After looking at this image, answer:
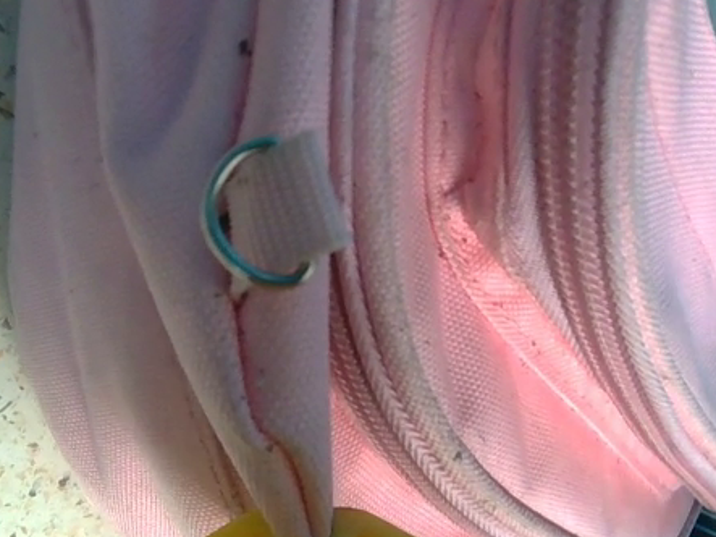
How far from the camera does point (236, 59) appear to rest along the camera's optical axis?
0.086 meters

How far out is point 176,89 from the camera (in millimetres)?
88

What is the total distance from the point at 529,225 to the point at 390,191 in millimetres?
29

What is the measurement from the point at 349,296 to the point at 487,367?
0.038m

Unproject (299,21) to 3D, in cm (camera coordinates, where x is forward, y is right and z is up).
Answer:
(8.0, -0.7, 3.0)

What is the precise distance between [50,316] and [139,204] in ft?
0.163

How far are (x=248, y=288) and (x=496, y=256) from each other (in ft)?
0.159

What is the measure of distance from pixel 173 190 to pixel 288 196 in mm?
16

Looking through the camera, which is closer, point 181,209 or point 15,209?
point 181,209

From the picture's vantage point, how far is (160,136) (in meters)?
0.084

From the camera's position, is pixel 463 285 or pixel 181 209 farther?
pixel 463 285

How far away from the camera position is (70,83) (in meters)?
0.100

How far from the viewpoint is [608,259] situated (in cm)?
10.7

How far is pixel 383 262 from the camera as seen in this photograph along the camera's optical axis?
89 millimetres

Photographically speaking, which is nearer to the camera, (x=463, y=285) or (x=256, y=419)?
(x=256, y=419)

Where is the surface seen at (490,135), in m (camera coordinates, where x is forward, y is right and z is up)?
(0.108, 0.022, 0.022)

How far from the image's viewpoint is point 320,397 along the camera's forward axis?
79 mm

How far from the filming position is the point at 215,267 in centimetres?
8.0

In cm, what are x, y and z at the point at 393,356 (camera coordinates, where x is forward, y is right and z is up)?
(9.3, 0.5, -1.3)

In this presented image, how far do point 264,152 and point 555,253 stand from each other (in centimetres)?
5.5

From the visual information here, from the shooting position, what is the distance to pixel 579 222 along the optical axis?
0.345 ft
